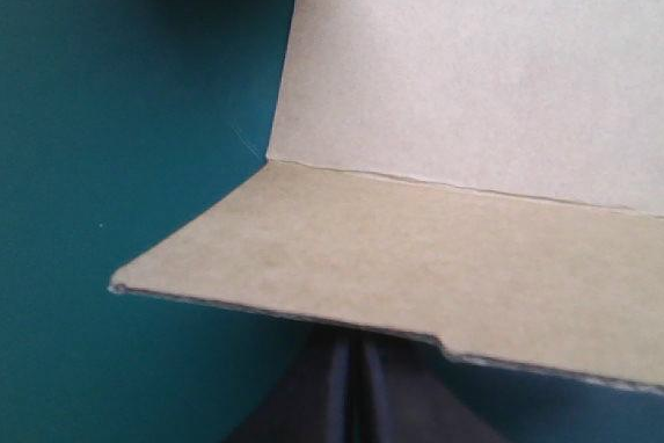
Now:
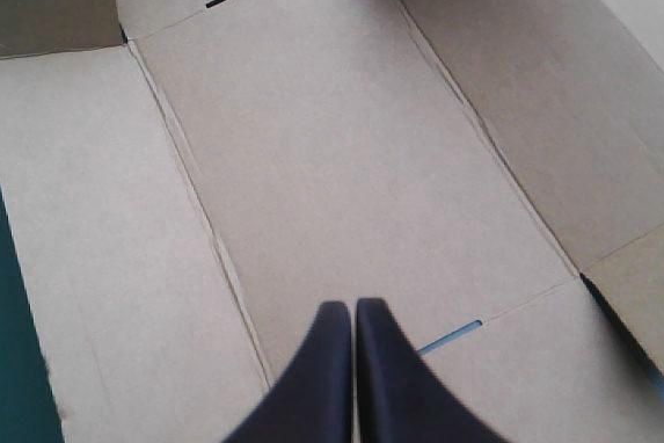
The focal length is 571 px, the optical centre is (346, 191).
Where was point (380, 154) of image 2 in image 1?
out of view
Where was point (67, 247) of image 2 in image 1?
out of view
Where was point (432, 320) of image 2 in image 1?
[464, 178]
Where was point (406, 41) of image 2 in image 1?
out of view
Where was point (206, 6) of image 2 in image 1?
out of view
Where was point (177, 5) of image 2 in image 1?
out of view
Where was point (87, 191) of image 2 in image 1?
out of view
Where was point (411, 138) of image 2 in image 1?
out of view
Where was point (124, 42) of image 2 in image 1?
out of view
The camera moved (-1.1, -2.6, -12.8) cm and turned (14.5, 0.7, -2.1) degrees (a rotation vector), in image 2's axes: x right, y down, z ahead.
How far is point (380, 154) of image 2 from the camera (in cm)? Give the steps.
Match in image 1: out of view, so can't triangulate
Depth ≈ 34.4 cm
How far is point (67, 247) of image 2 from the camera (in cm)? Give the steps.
Match in image 1: out of view, so can't triangulate
Depth ≈ 32.3 cm
